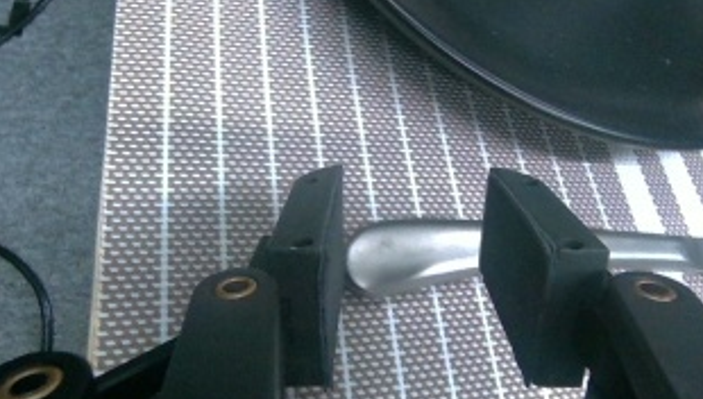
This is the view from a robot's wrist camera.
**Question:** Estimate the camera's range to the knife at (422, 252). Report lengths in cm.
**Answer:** 12.3 centimeters

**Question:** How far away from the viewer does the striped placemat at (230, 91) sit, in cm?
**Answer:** 13.3 centimeters

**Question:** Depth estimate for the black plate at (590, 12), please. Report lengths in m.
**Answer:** 0.180 meters

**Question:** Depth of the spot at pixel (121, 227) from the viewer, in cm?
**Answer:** 11.1 centimeters

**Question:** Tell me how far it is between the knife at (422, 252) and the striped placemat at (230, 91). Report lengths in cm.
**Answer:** 6.6 centimeters

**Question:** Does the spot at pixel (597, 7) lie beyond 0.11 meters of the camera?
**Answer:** yep

